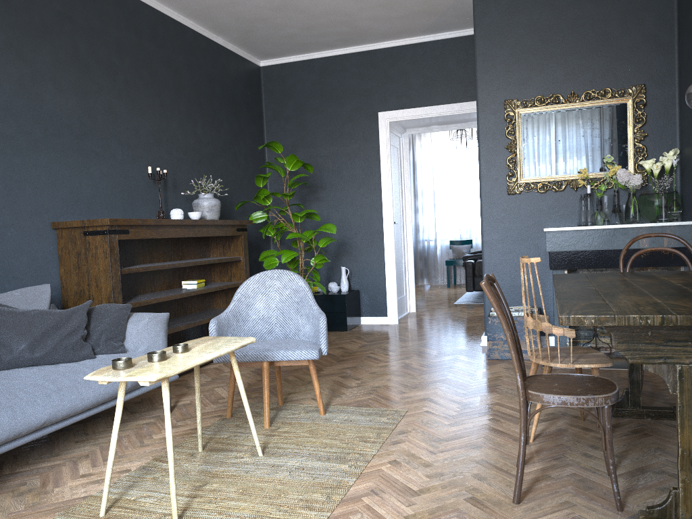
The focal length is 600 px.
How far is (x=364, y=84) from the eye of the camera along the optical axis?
6441 millimetres

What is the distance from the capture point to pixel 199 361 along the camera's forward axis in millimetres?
2304

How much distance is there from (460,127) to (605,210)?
2881mm

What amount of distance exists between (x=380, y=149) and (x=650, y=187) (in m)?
2.73

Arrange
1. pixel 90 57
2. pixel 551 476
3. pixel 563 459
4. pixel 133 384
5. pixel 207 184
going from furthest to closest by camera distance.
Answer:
1. pixel 207 184
2. pixel 90 57
3. pixel 133 384
4. pixel 563 459
5. pixel 551 476

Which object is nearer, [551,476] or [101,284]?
[551,476]

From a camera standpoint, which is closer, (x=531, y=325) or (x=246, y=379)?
(x=531, y=325)

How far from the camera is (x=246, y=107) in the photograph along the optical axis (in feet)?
21.2

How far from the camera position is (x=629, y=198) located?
440 cm

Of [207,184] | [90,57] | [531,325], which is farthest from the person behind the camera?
[207,184]

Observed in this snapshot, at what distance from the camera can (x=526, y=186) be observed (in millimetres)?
4911

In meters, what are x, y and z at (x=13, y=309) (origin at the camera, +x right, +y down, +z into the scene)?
(-1.67, 0.20, 3.01)

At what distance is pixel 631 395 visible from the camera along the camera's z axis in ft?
9.94

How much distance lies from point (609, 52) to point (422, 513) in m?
4.00

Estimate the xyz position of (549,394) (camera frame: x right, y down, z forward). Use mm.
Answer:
(714, 443, 2107)

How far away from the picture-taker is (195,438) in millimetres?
3032

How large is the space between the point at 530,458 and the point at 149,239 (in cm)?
336

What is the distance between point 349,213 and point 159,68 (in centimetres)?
249

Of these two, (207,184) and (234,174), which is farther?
(234,174)

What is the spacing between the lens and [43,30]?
3.85 meters

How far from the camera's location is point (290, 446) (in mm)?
2854

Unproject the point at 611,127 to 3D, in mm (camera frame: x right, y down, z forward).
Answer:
(2063, -1102, 4661)

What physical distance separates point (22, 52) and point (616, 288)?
11.9ft
